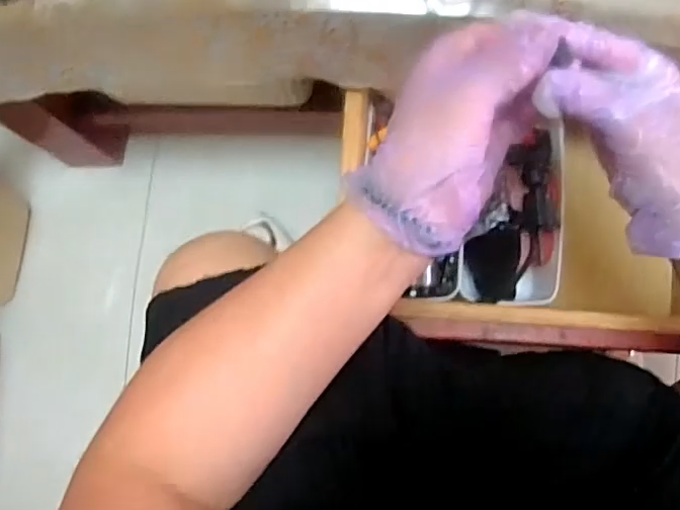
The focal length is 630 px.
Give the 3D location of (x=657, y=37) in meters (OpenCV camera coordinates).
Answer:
(0.216, -0.158, 0.377)

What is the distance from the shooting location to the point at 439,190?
0.295 metres

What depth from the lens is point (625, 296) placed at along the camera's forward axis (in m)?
0.622

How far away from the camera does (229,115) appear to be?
947 mm

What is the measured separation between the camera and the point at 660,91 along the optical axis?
29.0 cm

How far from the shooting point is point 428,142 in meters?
0.292

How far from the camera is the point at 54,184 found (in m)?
0.934

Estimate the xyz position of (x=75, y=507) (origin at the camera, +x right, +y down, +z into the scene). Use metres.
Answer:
(-0.140, 0.127, 0.285)

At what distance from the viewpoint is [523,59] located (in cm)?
28.6

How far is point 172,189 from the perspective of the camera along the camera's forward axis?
0.926m

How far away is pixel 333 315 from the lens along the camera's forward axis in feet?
1.022
